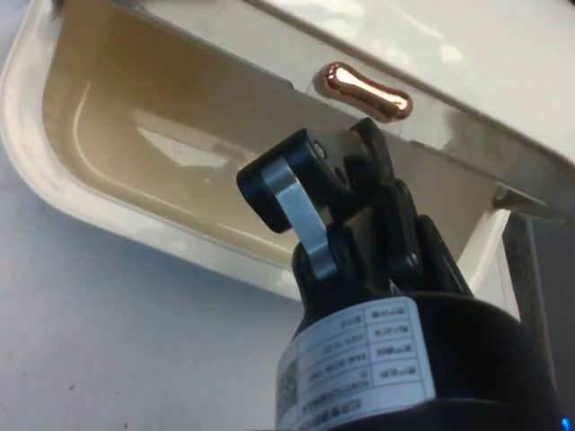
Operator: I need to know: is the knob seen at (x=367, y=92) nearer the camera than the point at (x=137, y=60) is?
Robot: yes
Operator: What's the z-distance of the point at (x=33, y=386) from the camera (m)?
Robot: 0.462 m.
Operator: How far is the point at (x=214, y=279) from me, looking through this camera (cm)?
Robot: Estimated at 49.2 cm.
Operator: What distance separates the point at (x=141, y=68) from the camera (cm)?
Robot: Looks like 45.8 cm.
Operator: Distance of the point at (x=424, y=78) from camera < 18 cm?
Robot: no
